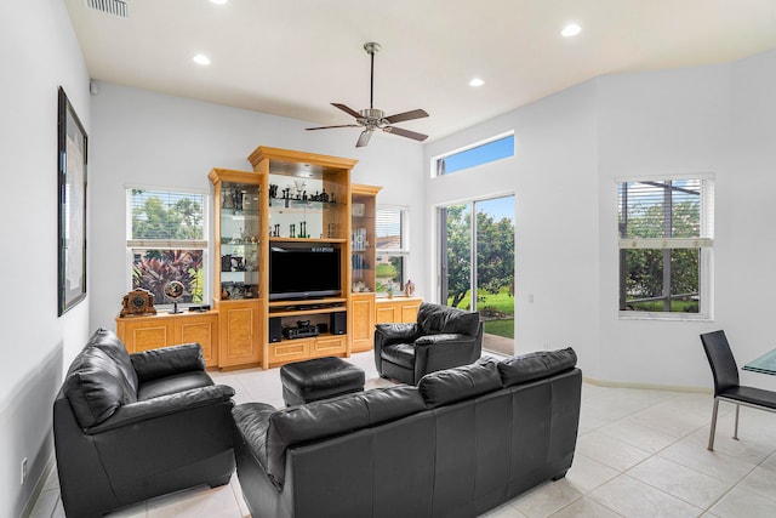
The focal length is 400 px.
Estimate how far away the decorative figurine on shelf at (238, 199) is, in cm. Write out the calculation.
Edge pixels: (238, 189), (237, 211)
True size ≈ 30.2 cm
Size in the image = √((238 − 237)² + (211 − 189)²) = 22 px
Depth = focal length × true size / size in the image = 400 × 30.2 / 22 = 549.1 cm
